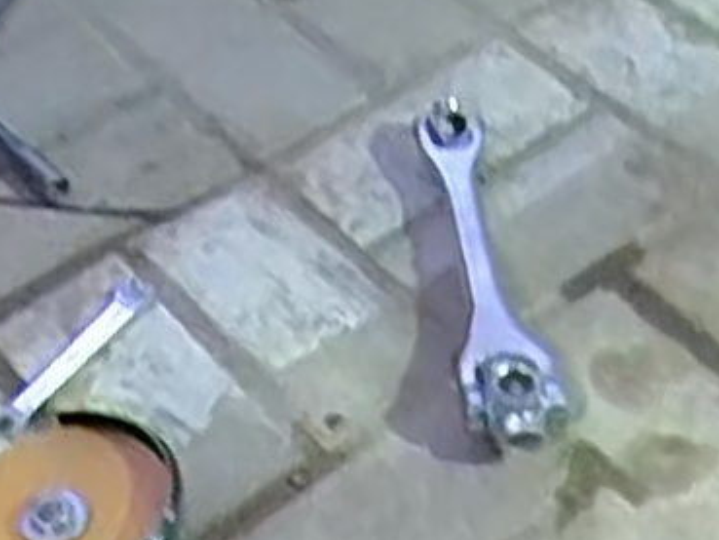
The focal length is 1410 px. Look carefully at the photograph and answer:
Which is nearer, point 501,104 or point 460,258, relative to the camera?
point 460,258

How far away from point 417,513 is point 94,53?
1.314 feet

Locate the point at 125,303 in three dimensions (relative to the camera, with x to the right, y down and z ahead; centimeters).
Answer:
(-12.9, 1.8, 77.7)

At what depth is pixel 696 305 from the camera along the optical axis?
0.776 m

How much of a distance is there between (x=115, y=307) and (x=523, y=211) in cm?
24.1

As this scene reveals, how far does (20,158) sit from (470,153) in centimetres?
27.1

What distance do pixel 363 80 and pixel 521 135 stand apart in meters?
0.113

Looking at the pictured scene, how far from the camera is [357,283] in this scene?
790 millimetres

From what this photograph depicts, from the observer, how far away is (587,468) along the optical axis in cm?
70.1

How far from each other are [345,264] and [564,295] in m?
0.125

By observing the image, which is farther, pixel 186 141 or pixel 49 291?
pixel 186 141

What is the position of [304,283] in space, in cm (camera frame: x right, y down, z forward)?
(-3.1, 0.8, 79.3)

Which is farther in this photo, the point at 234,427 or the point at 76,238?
the point at 76,238

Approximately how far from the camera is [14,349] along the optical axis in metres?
0.765

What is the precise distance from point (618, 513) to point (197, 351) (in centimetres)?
24.0

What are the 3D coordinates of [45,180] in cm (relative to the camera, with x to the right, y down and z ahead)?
(-18.7, -5.3, 84.4)

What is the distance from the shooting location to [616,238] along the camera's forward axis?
0.814m

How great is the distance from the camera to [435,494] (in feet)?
2.296

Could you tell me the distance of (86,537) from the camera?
0.589 meters

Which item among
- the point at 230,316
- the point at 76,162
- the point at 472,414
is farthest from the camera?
the point at 76,162

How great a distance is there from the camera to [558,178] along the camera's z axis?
0.844 m

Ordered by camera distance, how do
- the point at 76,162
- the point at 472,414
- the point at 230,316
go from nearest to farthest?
the point at 472,414 < the point at 230,316 < the point at 76,162

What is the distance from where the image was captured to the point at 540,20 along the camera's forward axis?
944mm
